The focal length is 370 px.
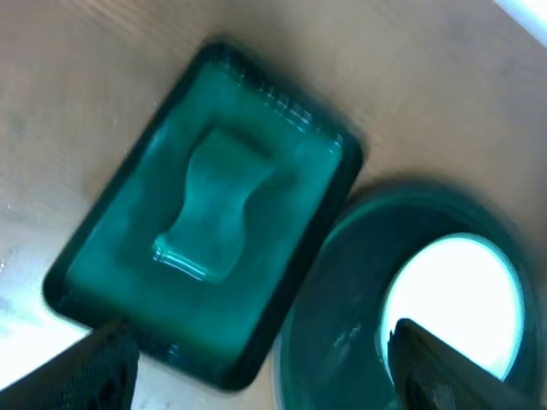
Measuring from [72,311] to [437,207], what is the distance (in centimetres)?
38.9

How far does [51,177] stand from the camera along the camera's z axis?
305 millimetres

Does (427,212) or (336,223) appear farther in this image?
(427,212)

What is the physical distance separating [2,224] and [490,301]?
51.1cm

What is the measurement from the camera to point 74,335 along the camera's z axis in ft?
1.00

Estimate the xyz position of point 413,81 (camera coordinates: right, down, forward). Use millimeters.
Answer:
(164, -146, 439)

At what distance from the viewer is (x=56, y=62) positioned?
12.25 inches

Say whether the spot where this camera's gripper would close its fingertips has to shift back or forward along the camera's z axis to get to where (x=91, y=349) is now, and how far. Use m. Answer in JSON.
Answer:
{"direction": "back", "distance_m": 0.024}

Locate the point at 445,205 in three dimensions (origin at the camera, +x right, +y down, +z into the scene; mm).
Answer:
(200, 1, 435)

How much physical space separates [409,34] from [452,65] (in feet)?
0.23

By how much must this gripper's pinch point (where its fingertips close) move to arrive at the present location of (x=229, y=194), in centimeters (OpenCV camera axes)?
(-3.7, -4.4, 24.8)

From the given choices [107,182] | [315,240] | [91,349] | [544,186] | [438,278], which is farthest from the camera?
[544,186]

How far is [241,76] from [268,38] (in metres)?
0.06

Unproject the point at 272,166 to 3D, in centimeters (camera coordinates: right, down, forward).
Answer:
(-0.1, -3.8, 37.0)

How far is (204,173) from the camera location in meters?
0.34

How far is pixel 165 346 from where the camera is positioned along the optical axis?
0.33 m

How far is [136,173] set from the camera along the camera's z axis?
12.85 inches

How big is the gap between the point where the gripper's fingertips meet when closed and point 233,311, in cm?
26.5

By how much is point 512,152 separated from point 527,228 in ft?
0.33

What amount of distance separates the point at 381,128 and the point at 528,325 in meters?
0.31

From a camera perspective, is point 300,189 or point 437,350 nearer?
point 437,350

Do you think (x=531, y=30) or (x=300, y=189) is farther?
(x=531, y=30)

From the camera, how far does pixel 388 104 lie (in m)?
0.42

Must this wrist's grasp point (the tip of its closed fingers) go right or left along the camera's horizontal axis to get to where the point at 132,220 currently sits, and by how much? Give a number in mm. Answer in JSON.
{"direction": "left", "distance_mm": 121}

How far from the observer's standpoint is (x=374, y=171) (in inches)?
16.22

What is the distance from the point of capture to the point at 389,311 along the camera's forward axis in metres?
0.40

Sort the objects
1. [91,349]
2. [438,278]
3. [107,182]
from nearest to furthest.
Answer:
[91,349], [107,182], [438,278]
